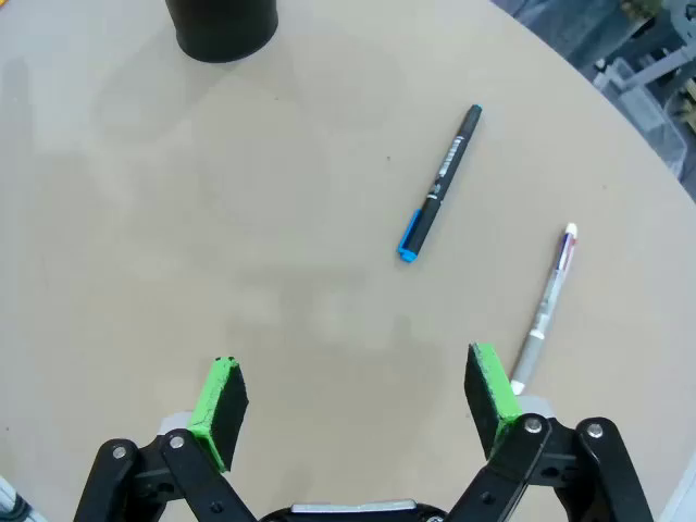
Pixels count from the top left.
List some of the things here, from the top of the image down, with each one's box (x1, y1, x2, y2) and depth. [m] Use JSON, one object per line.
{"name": "black cup", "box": [166, 0, 278, 62], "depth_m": 0.216}
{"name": "black marker pen", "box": [397, 104, 482, 263], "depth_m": 0.250}
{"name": "white ballpoint pen", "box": [511, 223, 577, 395], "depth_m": 0.261}

